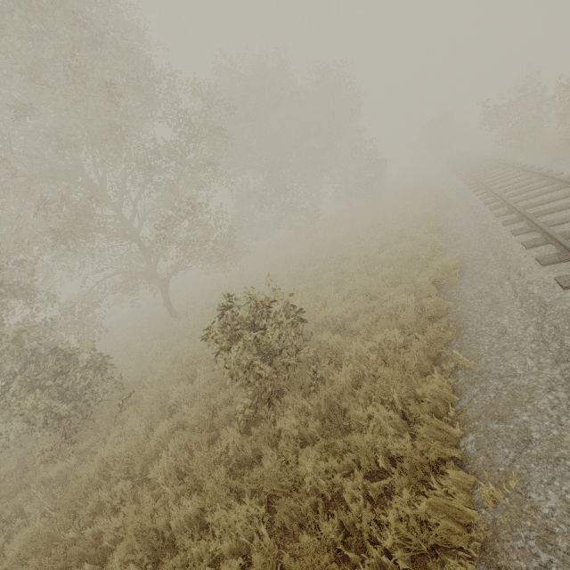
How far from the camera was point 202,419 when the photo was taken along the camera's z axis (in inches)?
247

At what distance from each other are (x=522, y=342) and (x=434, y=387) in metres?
1.56

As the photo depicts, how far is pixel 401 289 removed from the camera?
786 centimetres

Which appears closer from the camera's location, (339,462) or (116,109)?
(339,462)

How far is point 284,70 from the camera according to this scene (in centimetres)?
2375

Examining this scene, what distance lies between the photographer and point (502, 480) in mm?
2797

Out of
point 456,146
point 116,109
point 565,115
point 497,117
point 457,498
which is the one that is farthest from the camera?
point 456,146

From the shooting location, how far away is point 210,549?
349 cm

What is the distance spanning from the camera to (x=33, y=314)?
1005cm

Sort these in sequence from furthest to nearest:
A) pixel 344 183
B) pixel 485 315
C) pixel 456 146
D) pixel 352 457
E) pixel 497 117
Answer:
1. pixel 456 146
2. pixel 344 183
3. pixel 497 117
4. pixel 485 315
5. pixel 352 457

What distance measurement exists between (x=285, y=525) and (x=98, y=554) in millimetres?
2997

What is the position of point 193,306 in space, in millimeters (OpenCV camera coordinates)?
(-5375, 1285, 16781)

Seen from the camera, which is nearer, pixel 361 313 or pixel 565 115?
pixel 361 313

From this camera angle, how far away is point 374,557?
2883mm

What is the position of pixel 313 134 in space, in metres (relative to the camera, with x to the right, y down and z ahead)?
(2.27, -11.83, 22.33)

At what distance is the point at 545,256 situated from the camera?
18.5 ft

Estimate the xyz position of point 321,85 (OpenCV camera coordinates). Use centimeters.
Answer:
(303, -1640, 2338)

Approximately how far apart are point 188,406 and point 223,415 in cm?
197

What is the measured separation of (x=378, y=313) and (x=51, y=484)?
8.76 meters

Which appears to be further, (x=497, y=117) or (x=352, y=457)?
(x=497, y=117)

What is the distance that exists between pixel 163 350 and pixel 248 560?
393 inches

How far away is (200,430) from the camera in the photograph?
6.18 metres

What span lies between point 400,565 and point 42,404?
834cm
